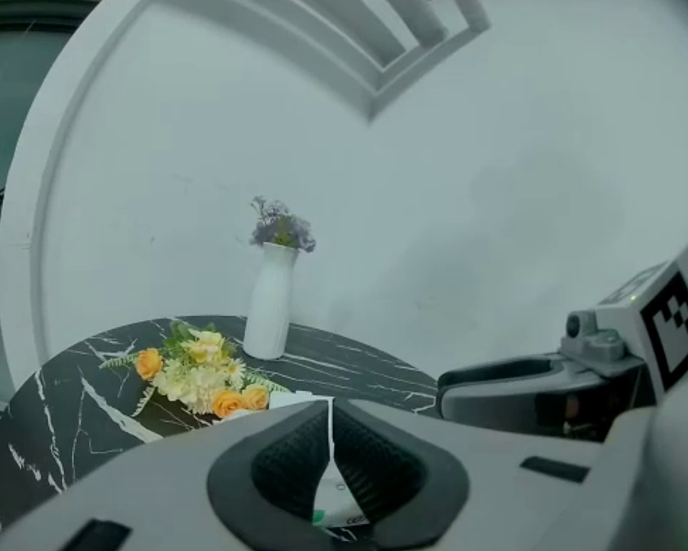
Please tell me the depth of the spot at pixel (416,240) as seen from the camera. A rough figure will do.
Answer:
653 mm
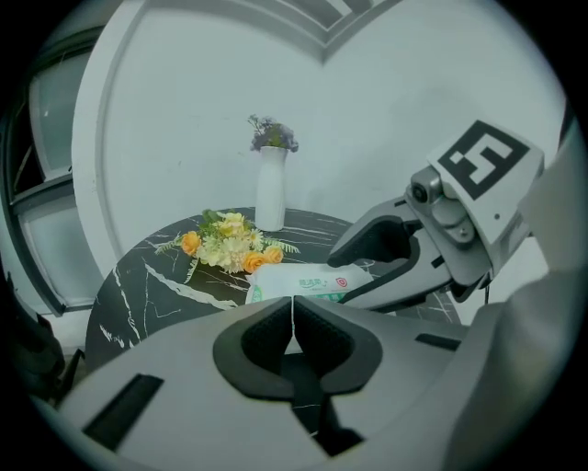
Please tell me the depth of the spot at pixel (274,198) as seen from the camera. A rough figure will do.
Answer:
382 mm
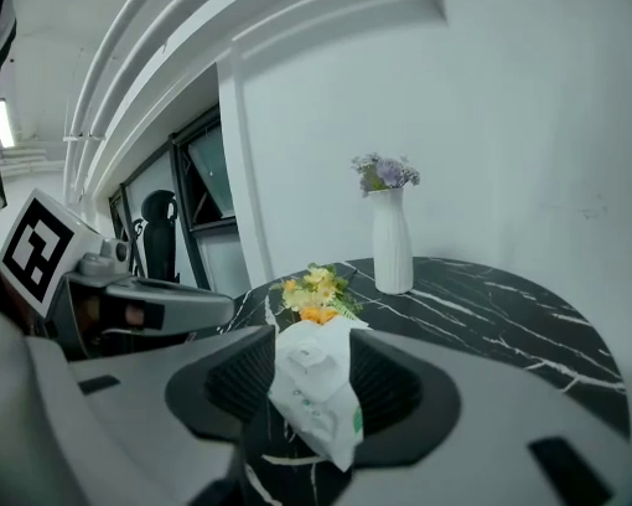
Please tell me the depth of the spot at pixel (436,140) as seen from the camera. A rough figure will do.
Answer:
498 mm
